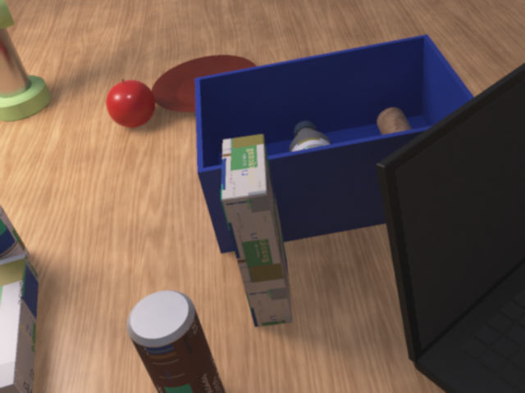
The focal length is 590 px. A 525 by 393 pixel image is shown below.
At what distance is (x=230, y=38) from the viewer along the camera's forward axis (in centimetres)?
109.9

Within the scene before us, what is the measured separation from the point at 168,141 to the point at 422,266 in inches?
19.50

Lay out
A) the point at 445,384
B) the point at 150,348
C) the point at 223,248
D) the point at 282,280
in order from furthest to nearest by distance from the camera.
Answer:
the point at 223,248
the point at 282,280
the point at 445,384
the point at 150,348

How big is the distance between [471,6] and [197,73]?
503 millimetres

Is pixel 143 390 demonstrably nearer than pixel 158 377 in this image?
No

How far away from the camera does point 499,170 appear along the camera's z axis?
497mm

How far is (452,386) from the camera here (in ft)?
1.621

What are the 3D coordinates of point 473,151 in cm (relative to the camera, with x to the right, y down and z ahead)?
(16.7, -3.5, 46.5)

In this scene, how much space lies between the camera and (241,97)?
2.515 feet

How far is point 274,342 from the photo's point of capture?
57.0 centimetres

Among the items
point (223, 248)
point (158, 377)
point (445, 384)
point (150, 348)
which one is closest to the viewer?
point (150, 348)

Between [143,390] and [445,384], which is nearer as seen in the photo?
[445,384]

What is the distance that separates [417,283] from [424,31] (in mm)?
650

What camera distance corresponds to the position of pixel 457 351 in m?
0.518

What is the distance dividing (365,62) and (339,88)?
0.157ft

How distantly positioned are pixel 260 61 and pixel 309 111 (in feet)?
0.845

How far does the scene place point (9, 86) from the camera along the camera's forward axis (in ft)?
3.159

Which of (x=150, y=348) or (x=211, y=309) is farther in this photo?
(x=211, y=309)

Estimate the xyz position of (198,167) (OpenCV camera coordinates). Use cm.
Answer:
(-6.6, -3.0, 60.2)

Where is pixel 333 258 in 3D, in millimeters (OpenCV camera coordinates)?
(78, 68, 641)

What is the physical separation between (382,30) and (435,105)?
333 millimetres

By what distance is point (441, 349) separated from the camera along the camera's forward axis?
523 millimetres

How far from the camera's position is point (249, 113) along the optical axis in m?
0.783
